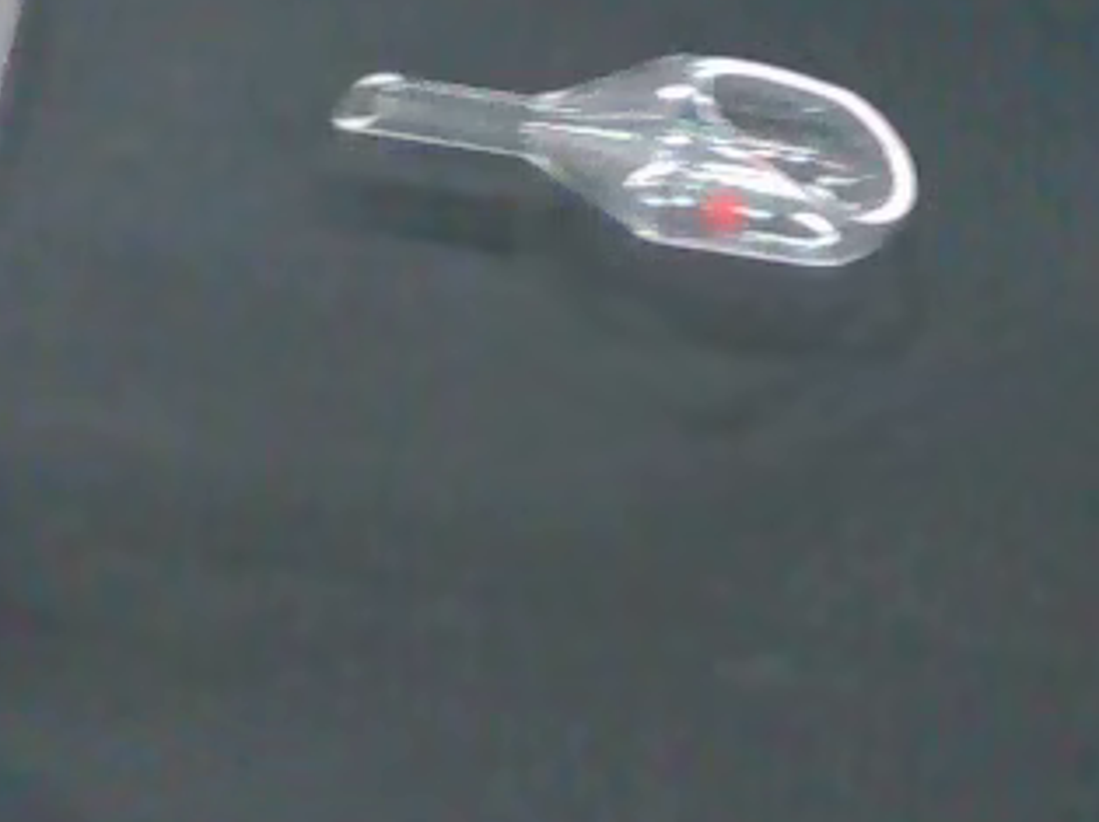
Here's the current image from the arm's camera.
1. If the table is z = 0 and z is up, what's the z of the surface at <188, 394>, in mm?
0
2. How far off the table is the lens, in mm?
304
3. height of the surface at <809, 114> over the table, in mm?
15
